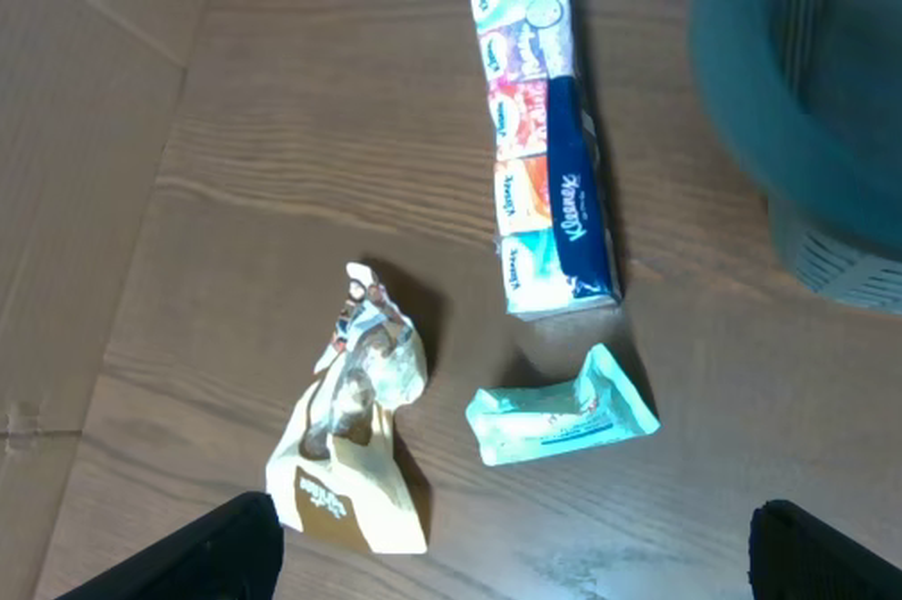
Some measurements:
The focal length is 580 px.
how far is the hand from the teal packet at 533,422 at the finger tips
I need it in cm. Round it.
29
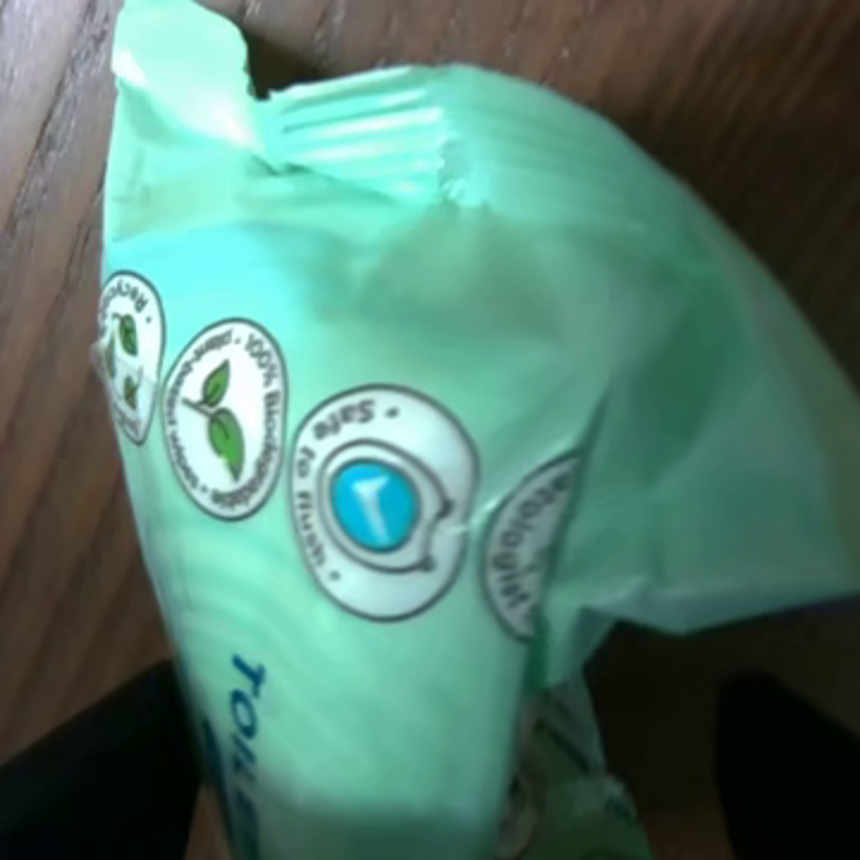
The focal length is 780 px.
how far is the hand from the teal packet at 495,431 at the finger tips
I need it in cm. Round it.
6
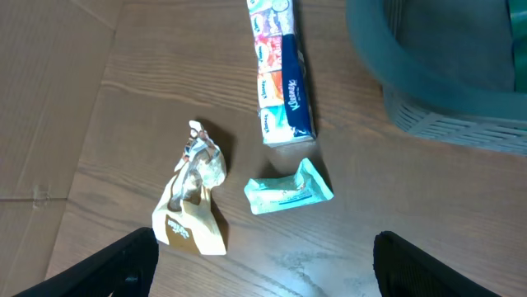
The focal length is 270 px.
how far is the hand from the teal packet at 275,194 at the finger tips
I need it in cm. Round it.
29
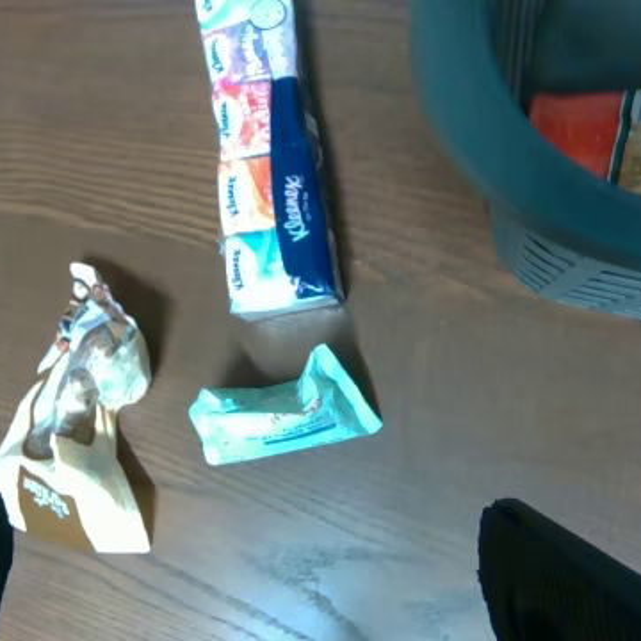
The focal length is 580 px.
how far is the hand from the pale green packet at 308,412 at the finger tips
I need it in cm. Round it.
28
